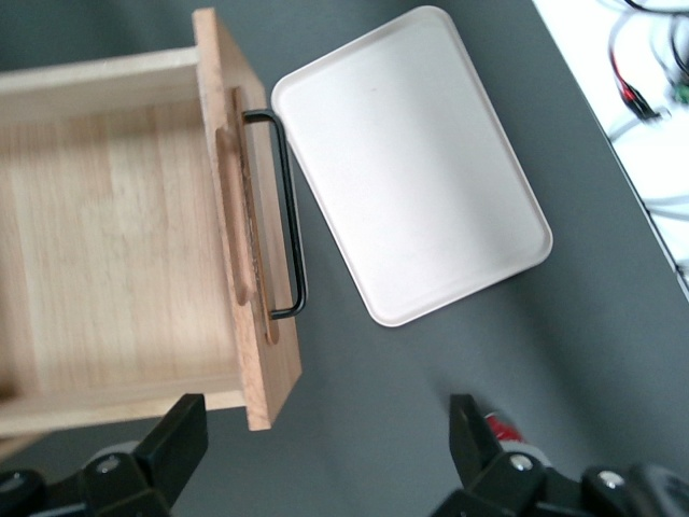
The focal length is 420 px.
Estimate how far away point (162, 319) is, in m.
0.399
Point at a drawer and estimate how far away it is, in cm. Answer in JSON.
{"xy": [108, 225], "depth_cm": 39.9}
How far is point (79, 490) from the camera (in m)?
0.091
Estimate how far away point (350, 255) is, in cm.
59.2
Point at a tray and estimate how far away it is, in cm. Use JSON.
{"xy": [416, 162], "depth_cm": 58.3}
